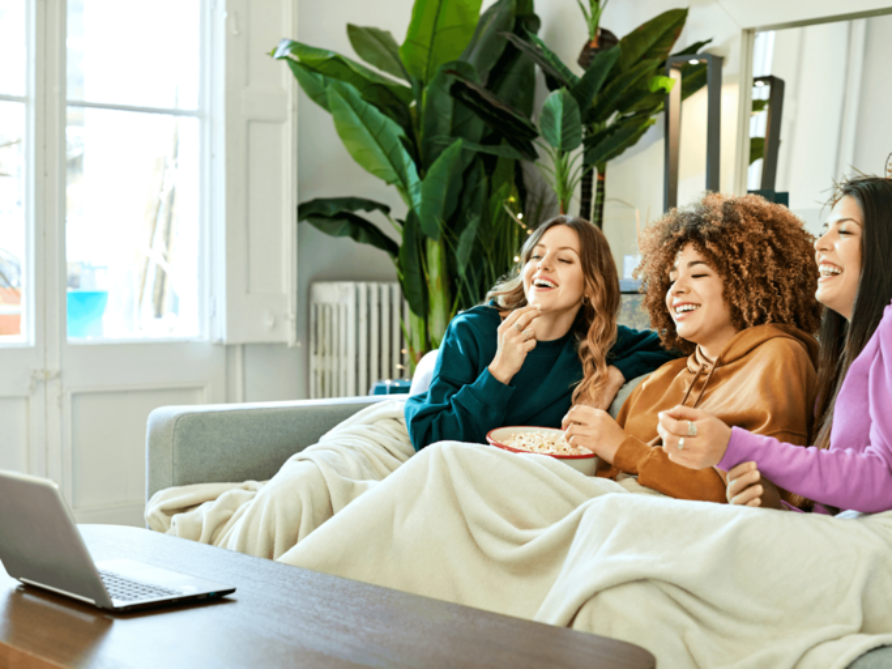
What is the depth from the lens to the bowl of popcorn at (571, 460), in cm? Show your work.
Edge pixels: (491, 429), (598, 462)
Actual size across the view ≈ 24.3 cm
Size in the image = √((598 − 491)² + (462 − 429)²) = 112 px
Focal length ≈ 880 px
Depth = focal length × actual size ÷ size in the image = 880 × 24.3 ÷ 112 = 190.9 cm
